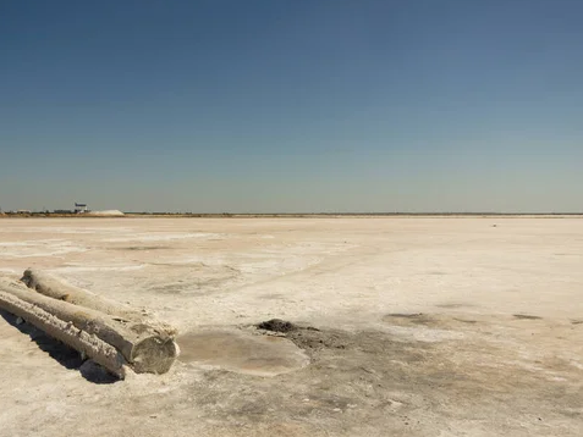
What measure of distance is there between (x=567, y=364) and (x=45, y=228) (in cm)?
3618

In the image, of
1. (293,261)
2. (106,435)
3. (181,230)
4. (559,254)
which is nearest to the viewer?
(106,435)

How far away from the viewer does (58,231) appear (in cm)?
3195

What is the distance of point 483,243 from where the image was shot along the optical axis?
23.8 metres

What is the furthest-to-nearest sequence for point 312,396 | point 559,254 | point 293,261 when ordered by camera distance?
point 559,254 → point 293,261 → point 312,396

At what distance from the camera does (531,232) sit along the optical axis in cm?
3484

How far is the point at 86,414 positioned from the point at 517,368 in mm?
4207

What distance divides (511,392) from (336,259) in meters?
11.4

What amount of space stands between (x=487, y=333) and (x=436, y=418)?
312 centimetres

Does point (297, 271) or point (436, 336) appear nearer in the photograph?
point (436, 336)

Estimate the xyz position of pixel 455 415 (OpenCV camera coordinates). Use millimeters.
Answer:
(1292, 1562, 3989)

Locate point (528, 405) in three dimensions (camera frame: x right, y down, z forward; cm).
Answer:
(196, 156, 422)

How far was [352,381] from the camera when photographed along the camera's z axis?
4.78 m

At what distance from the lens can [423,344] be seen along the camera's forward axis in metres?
6.13

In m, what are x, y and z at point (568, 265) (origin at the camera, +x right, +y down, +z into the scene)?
(7.88, 1.34, 14.48)

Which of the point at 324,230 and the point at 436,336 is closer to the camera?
the point at 436,336

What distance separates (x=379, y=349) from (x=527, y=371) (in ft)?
5.10

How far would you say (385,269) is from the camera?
13.5 metres

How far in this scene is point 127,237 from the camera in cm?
2611

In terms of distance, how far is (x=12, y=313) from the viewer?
7482mm

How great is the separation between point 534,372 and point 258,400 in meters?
2.85

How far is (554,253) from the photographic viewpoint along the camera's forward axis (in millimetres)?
18448

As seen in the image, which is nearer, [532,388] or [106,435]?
[106,435]
